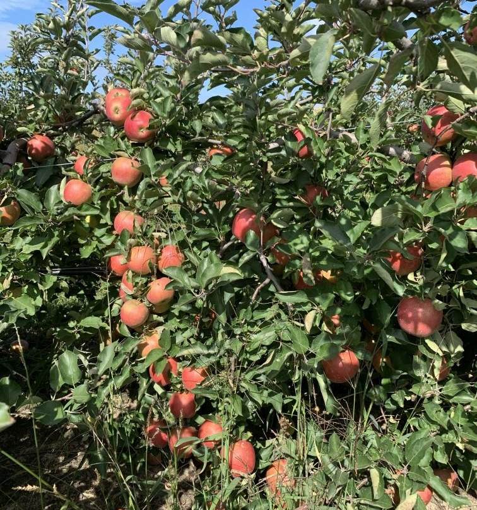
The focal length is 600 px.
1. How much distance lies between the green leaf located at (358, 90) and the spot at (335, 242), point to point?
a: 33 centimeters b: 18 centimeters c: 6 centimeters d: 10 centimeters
a
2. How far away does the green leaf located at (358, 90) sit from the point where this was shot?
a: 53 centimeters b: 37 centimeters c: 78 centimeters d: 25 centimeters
c
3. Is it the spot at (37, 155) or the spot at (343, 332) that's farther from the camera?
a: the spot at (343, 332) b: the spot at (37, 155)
b
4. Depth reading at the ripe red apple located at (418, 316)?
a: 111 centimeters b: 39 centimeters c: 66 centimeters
a
